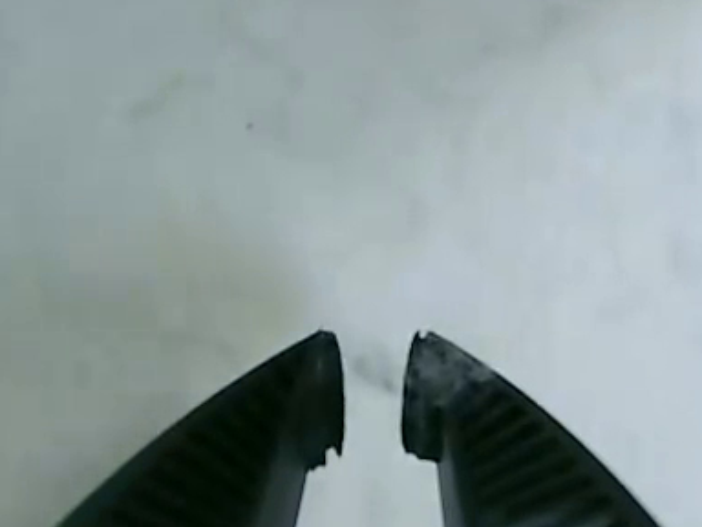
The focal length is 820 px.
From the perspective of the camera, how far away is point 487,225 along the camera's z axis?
185 millimetres

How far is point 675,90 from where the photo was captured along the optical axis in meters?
0.202

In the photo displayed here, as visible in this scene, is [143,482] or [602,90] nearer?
[143,482]

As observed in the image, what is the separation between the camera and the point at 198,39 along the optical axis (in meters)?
0.178

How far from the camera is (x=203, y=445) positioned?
4.48 inches

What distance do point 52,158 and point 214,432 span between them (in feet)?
0.258

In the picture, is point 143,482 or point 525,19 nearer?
point 143,482

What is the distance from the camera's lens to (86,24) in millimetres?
174

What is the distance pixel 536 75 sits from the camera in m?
0.194

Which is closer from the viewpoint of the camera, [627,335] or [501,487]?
[501,487]

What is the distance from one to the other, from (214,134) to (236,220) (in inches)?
0.74

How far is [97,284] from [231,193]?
3.2cm

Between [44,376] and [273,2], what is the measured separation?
9.1 centimetres

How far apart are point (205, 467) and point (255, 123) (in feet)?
0.291

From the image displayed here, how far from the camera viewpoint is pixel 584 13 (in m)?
0.200

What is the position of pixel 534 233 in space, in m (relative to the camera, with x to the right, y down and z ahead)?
(0.042, -0.007, 0.187)

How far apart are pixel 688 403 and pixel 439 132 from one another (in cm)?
8.6

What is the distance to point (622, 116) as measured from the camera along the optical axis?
0.649 feet

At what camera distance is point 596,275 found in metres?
0.189

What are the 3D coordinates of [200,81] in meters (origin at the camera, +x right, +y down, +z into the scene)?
(-0.032, -0.038, 0.177)

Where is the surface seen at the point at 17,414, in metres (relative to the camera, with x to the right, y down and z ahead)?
(-0.062, 0.028, 0.158)
